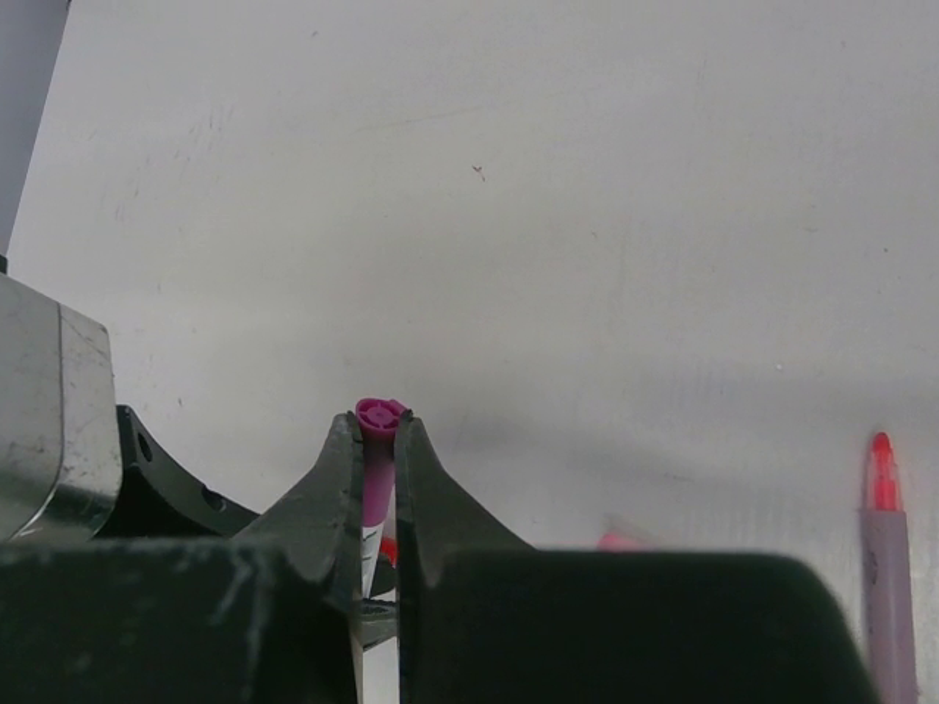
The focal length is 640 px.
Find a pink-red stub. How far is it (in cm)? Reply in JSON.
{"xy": [883, 498], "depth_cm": 20.4}
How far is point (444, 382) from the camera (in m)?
0.307
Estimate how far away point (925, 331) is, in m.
0.212
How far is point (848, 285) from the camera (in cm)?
22.7
